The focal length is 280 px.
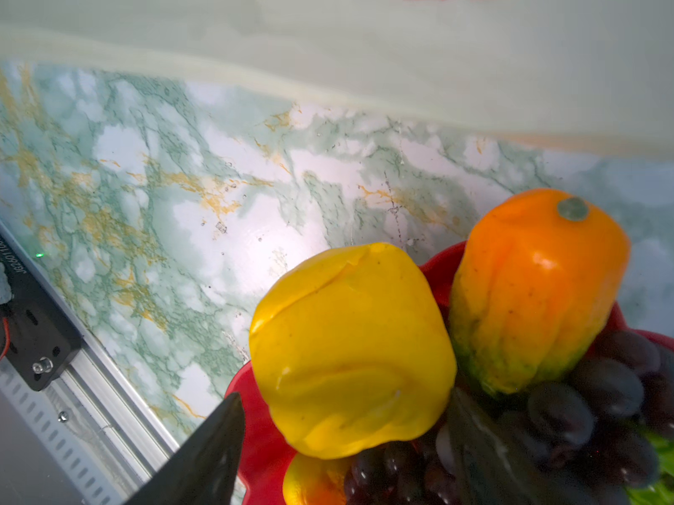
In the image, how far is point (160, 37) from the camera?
0.651 ft

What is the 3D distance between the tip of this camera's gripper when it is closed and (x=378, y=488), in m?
0.08

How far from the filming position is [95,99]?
0.717ft

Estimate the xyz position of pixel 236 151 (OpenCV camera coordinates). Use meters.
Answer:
(-0.069, -0.067, 0.198)

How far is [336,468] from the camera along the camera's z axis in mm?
172

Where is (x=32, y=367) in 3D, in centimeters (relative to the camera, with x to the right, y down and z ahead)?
(-26.0, 9.2, 25.2)

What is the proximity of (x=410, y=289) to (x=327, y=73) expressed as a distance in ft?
0.48

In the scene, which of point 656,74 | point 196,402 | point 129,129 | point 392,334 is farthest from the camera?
point 196,402

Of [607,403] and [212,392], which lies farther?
[212,392]

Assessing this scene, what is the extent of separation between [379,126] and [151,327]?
0.23m

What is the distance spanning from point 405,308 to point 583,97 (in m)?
0.16

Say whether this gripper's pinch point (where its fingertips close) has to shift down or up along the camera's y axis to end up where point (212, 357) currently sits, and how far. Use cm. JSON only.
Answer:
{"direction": "down", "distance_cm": 2.9}

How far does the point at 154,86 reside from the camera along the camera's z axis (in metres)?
0.20

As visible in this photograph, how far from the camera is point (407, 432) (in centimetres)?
9.8

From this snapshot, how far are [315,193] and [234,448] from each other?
0.14 m

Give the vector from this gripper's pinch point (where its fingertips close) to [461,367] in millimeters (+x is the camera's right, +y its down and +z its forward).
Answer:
(52, -2, 25)

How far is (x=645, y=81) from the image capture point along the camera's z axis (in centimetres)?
13.9

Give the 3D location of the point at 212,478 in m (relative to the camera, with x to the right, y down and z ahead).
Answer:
(-0.032, 0.054, 0.075)

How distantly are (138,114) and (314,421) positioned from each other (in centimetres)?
23.7

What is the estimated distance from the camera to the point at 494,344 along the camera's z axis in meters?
0.09

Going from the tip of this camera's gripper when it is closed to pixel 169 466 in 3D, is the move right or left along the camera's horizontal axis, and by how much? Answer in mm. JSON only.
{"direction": "left", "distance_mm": 38}

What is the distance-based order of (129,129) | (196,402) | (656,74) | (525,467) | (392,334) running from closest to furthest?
(525,467) → (392,334) → (656,74) → (129,129) → (196,402)

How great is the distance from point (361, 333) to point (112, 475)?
1.075 feet

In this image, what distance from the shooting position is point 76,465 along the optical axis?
0.28 metres

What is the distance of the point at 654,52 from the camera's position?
0.447 ft

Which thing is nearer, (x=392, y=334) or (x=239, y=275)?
(x=392, y=334)

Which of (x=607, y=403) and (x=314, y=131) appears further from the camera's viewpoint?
(x=314, y=131)
